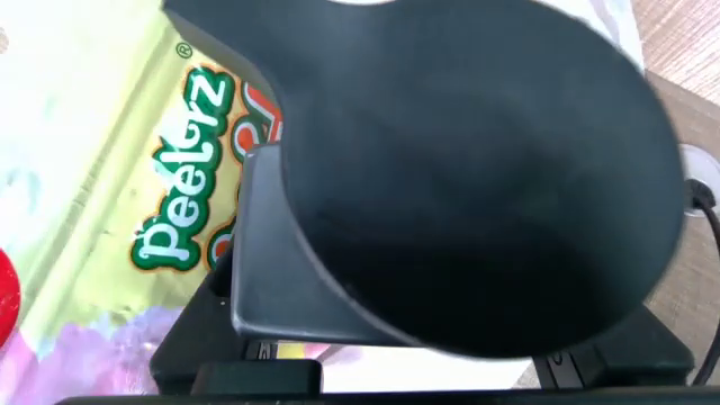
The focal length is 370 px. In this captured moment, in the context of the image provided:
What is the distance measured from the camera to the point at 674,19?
0.784ft

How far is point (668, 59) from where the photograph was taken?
257 millimetres

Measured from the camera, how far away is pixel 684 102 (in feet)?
0.849

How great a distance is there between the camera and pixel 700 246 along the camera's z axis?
0.732 feet
